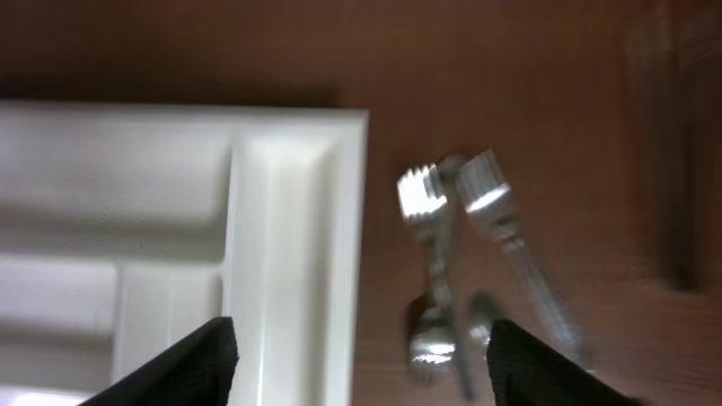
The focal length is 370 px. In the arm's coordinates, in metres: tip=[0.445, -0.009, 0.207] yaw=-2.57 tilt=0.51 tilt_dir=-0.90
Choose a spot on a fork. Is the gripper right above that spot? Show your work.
Fork: at (485, 190)
Where the gripper would land: (373, 263)
Offset right in the picture ≈ 0.093 m
Offset up in the picture ≈ 0.061 m
Picture right, in the arm's axes = (cos(yaw), sin(yaw)) = (cos(-2.57), sin(-2.57)) = (-0.841, -0.541)
Picture up, in the arm's axes = (-sin(yaw), cos(yaw)) = (0.541, -0.841)
Move = offset right * picture right + offset up * picture up = 0.093 * (-0.841, -0.541) + 0.061 * (0.541, -0.841) = (-0.045, -0.102) m
New position = tip + move = (0.445, -0.009) + (-0.045, -0.102) = (0.400, -0.111) m
Distance to move = sqrt((-0.045)^2 + (-0.102)^2) = 0.111 m
Lined up (within 0.02 m)? 0.111 >= 0.02, so no
